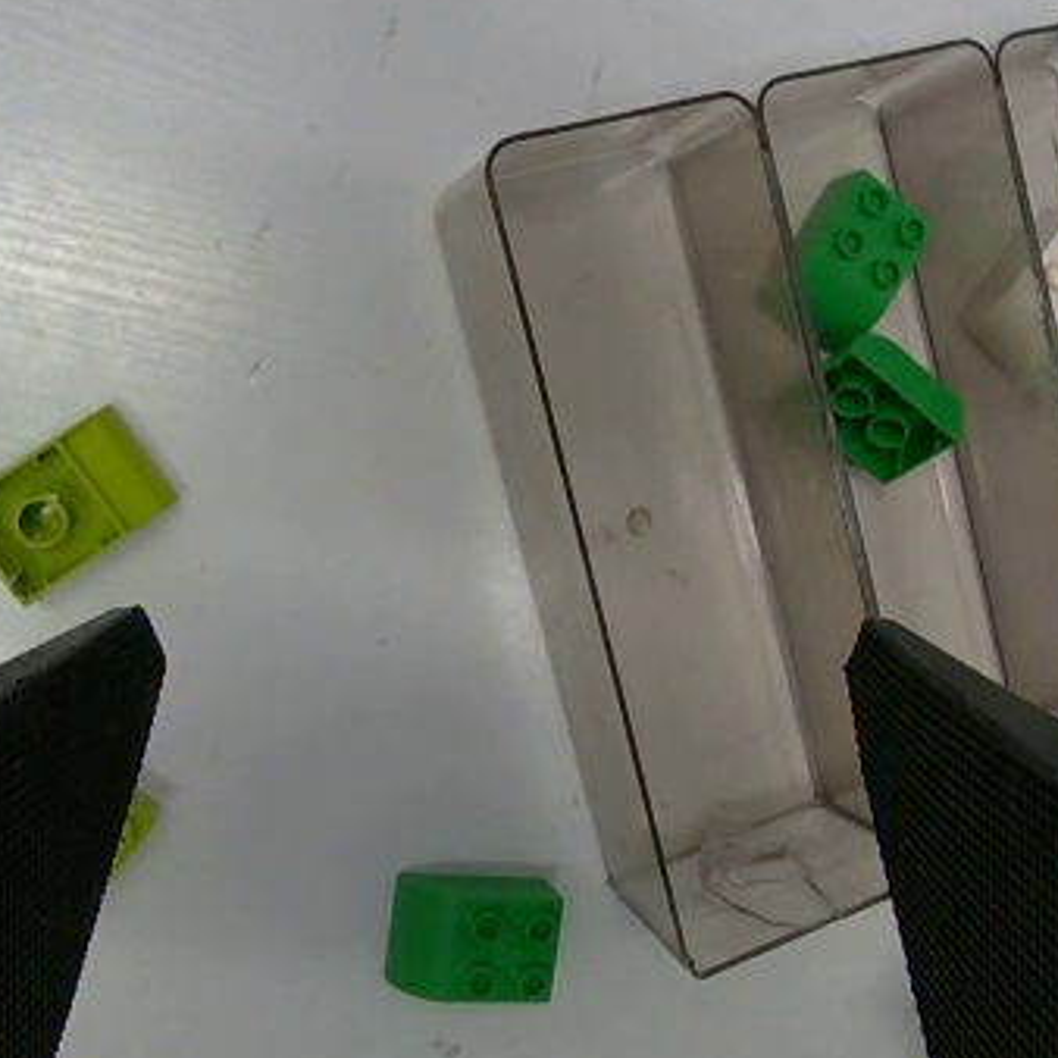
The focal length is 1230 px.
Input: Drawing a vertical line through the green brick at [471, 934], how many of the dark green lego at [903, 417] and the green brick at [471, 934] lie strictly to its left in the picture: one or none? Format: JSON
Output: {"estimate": "none"}
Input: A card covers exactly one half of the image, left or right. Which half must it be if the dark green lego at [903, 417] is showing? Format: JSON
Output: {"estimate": "left"}
